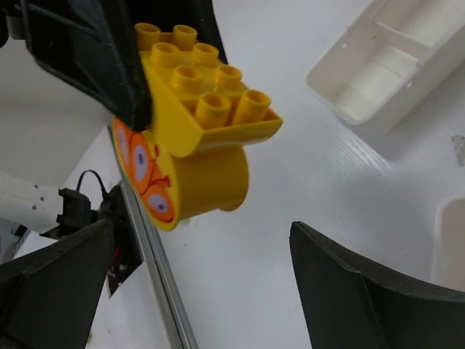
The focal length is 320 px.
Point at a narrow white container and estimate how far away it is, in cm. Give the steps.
Pixel: (404, 44)
Edge pixels: (361, 15), (433, 88)
Span in pixels = √((433 − 361)² + (88 − 15)²) = 103 px
Physical span ≈ 10.4 cm
Distance from the camera = focal length × physical span ÷ span in pixels = 320 × 10.4 ÷ 103 = 32.3 cm
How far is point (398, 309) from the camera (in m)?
0.061
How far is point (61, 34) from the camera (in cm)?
13.5
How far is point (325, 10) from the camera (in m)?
0.433
